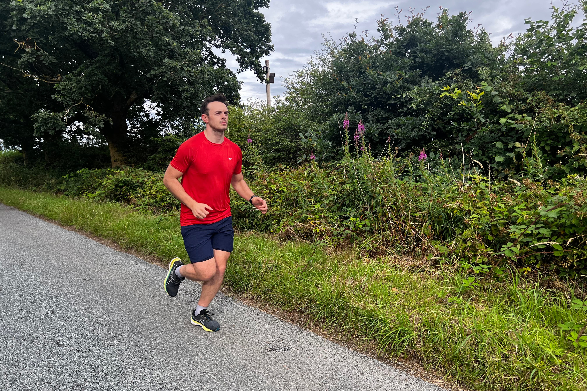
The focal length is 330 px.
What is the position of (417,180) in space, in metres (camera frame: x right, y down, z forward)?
(2.27, -0.27, 6.11)

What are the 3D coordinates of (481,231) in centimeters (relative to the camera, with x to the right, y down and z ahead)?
(200, 38, 354)

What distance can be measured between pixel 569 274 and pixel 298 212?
10.2ft

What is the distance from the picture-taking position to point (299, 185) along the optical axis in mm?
5270

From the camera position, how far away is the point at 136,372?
93.1 inches

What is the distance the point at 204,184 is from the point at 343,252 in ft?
6.33

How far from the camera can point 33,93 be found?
479 inches

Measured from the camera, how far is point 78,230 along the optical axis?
263 inches

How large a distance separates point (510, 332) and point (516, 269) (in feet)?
3.59

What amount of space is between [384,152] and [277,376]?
601 centimetres

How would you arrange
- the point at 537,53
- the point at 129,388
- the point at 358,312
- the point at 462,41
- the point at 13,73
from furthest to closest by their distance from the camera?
1. the point at 13,73
2. the point at 462,41
3. the point at 537,53
4. the point at 358,312
5. the point at 129,388

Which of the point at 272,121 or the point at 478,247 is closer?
the point at 478,247

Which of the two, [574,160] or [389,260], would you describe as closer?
[389,260]

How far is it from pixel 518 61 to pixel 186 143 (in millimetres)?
6415

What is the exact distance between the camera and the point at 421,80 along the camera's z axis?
23.7ft

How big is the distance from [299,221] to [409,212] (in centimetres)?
158

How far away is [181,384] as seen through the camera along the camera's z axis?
2.23 m

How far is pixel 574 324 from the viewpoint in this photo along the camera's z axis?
240 centimetres

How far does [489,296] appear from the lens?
296 centimetres

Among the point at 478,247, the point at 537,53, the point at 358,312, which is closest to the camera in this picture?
the point at 358,312

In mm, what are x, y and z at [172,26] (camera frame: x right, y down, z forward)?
(-3692, -5139, 10148)

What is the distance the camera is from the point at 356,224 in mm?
4281
